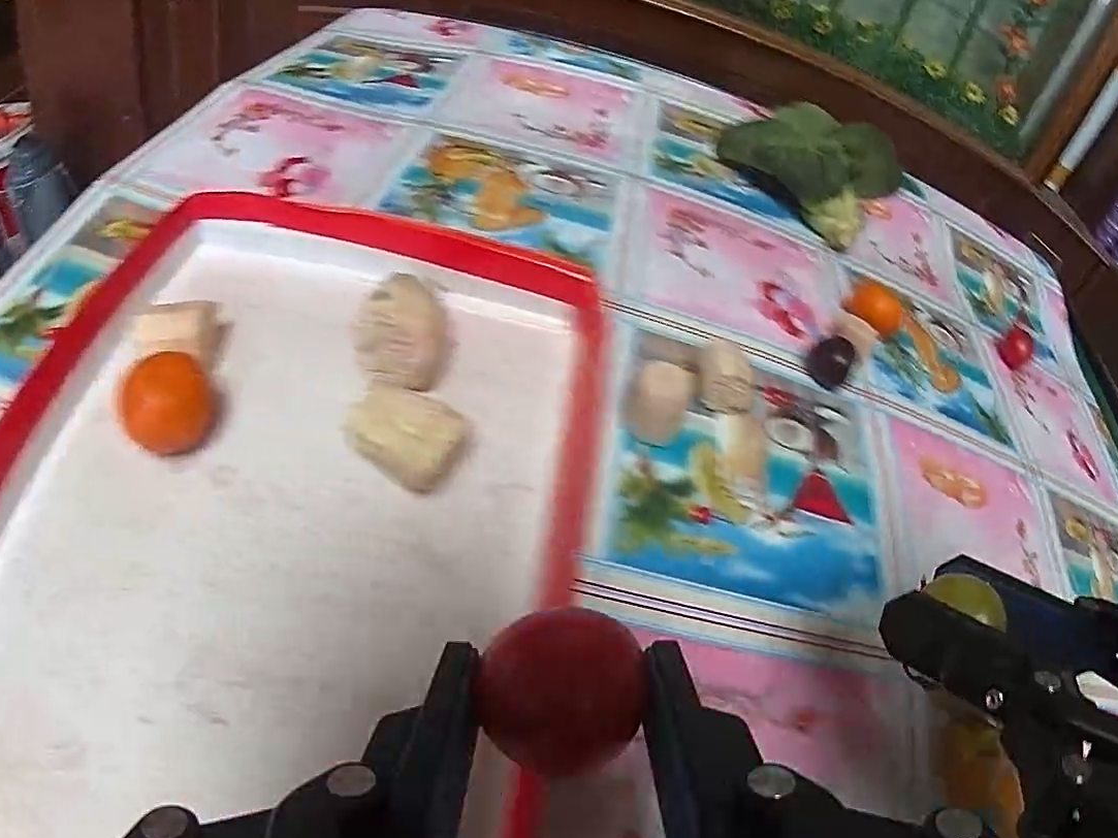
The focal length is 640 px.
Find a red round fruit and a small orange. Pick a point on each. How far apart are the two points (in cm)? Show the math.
Red round fruit: at (564, 677), depth ≈ 10.1 cm
Small orange: at (167, 407), depth ≈ 17.4 cm
Offset across the image ≈ 13.9 cm
Depth offset = 17.4 - 10.1 = 7.3 cm
Total distance = √(offset across the image² + depth offset²) = √(13.9² + 7.3²) = 15.7 cm
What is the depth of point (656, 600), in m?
0.211
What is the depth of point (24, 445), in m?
0.165
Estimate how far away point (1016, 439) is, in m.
0.334
